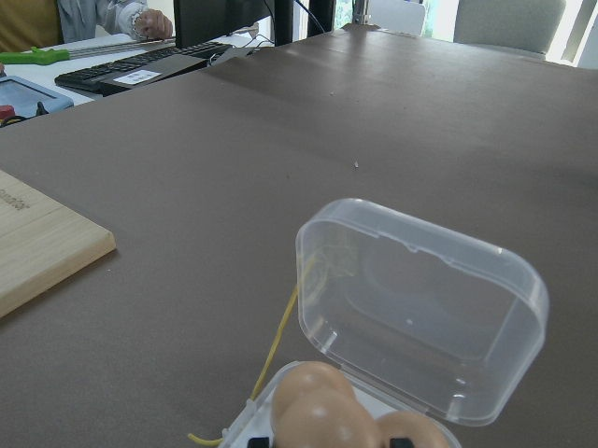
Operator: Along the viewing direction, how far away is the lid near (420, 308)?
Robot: 0.196 m
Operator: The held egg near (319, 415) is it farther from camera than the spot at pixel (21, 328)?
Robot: No
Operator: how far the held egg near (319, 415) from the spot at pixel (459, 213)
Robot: 0.328 m
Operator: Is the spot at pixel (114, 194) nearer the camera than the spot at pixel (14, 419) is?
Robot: No
